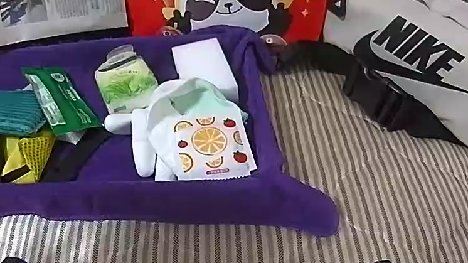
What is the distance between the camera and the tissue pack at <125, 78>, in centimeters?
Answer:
~37.5 centimeters
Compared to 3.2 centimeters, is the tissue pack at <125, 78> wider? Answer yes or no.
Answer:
yes
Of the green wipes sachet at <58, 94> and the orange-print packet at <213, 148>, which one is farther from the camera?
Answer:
the green wipes sachet
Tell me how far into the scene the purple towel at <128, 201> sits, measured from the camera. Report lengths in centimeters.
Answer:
~29.2 centimeters
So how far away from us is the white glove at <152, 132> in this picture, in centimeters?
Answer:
~31.9 centimeters
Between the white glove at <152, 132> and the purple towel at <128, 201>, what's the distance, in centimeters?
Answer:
~6.3 centimeters
